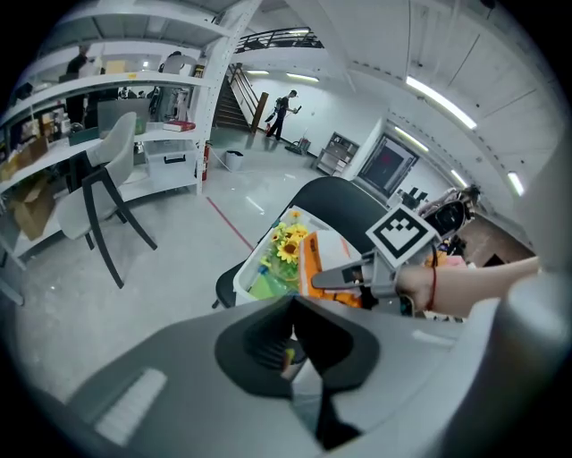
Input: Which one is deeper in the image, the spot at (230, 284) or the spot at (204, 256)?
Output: spot at (204, 256)
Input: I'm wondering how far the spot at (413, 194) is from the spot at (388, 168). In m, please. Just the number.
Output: 2.325
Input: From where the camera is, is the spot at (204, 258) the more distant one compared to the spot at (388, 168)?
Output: No
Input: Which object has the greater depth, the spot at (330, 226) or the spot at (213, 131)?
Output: spot at (213, 131)
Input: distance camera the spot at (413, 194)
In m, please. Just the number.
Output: 3.212
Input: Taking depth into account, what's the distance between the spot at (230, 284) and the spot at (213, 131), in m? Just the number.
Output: 3.229
